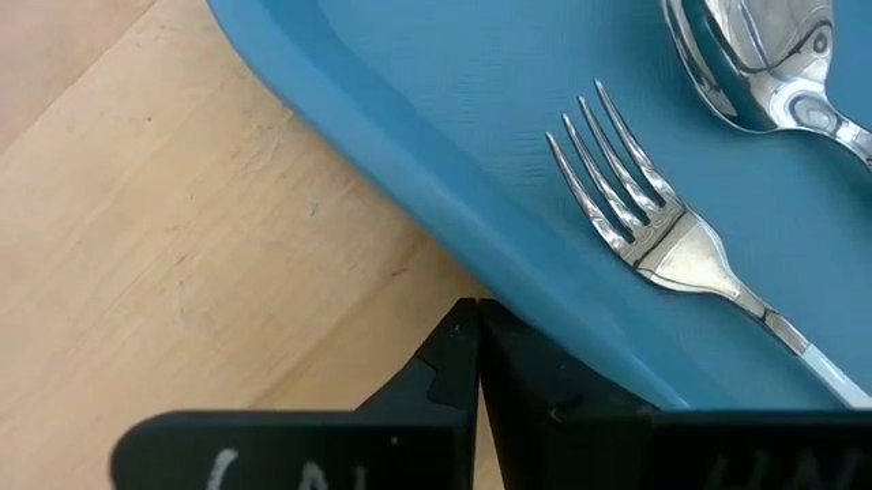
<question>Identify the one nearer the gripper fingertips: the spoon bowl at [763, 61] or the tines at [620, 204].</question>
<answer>tines</answer>
